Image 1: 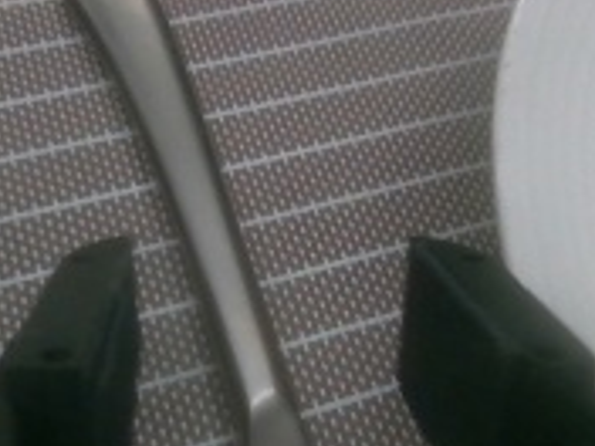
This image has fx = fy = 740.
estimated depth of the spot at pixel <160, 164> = 14.1 centimetres
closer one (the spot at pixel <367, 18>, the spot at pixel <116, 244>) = The spot at pixel <116, 244>
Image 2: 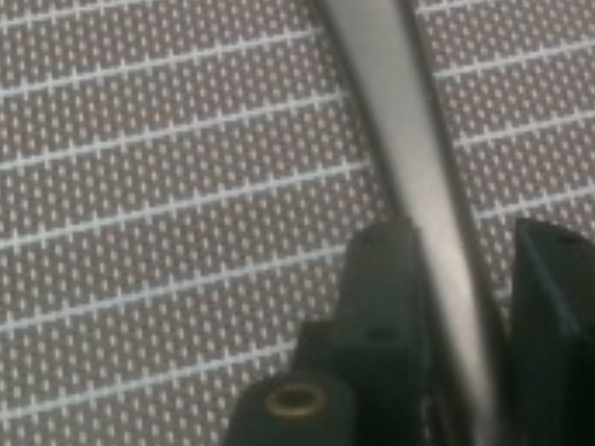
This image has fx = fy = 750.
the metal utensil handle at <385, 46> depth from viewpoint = 12.0 centimetres
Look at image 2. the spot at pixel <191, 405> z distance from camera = 10.8 centimetres
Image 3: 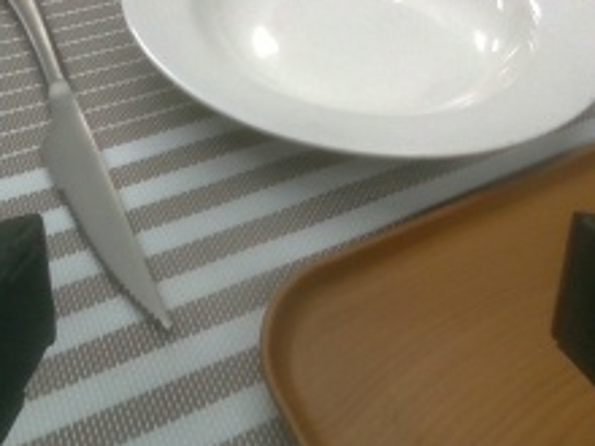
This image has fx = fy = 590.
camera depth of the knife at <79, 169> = 21.7 centimetres
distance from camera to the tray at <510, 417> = 17.8 centimetres
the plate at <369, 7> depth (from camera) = 29.4 centimetres
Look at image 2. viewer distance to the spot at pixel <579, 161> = 11.5 centimetres
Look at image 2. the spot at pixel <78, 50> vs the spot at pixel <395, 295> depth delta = 4.7 centimetres
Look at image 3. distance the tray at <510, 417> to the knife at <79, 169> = 16.8 centimetres
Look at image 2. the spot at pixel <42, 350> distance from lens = 11.3 centimetres
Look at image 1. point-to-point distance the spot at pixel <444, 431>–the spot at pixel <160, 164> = 7.7 centimetres
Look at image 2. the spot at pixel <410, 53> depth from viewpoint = 12.0 centimetres
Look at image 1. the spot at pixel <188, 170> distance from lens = 14.1 centimetres
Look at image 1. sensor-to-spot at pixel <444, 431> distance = 9.0 centimetres
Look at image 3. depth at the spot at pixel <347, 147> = 19.5 centimetres
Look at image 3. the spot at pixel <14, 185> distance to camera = 21.2 centimetres
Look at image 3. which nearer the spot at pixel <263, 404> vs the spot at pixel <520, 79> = The spot at pixel <263, 404>
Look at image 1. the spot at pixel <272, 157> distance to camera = 15.0 centimetres
